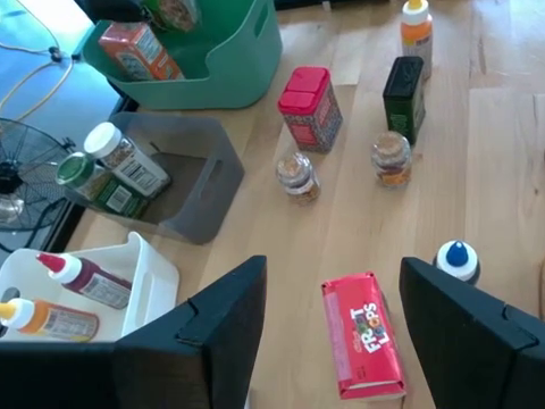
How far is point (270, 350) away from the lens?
1.208 feet

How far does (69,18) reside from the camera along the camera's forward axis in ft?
9.992

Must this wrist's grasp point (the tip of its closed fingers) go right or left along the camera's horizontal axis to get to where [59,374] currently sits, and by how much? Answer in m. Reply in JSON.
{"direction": "left", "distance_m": 0.039}

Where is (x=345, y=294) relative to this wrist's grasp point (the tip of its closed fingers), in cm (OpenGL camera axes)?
(3.1, -3.9, -13.1)

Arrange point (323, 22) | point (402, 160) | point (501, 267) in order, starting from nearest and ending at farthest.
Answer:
1. point (501, 267)
2. point (402, 160)
3. point (323, 22)

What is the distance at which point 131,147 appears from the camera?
1.536ft

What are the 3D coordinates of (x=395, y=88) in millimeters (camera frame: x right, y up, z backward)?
(126, 118, -366)

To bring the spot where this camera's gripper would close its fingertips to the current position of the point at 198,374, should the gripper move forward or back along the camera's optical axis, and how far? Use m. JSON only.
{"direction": "back", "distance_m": 0.052}

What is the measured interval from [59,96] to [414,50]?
8.762ft

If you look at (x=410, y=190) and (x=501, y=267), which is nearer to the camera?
(x=501, y=267)

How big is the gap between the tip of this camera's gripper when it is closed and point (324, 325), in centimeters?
27.3

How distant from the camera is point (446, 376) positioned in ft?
0.247

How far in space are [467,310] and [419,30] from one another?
418 millimetres

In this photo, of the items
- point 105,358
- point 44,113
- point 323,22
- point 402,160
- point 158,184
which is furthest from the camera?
point 44,113

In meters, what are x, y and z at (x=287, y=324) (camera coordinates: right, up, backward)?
(0.016, -0.123, -0.375)

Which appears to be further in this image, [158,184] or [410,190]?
[158,184]

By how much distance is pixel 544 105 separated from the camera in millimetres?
384

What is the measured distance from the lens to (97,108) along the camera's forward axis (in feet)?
7.532

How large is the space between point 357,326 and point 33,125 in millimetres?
2790

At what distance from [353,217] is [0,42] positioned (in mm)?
3967

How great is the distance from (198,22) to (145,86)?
0.498 ft

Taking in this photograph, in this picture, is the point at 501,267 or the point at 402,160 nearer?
the point at 501,267

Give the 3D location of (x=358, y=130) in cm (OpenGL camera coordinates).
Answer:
(10.9, 9.4, -46.1)

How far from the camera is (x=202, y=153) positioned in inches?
20.52

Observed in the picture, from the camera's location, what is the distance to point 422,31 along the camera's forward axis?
1.320 ft

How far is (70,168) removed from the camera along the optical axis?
44.2 cm

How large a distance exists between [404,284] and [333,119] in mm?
379
